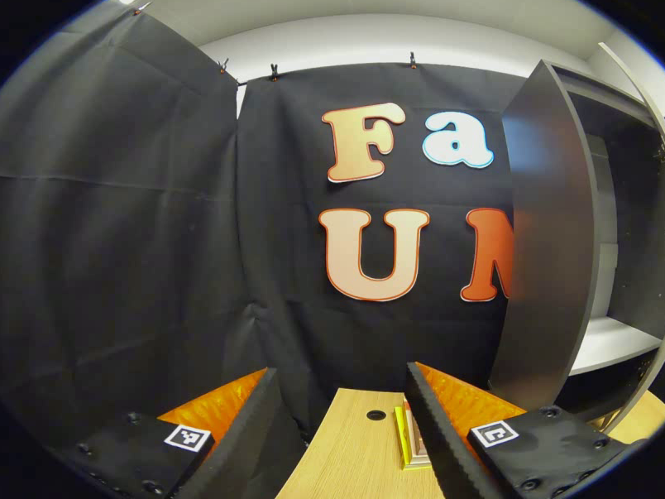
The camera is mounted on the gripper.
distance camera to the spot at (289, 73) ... 841 millimeters.
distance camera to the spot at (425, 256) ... 712 millimeters.
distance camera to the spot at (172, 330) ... 498 millimeters.
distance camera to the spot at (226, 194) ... 751 millimeters.
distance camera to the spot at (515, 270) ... 536 millimeters.
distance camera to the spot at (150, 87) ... 401 millimeters.
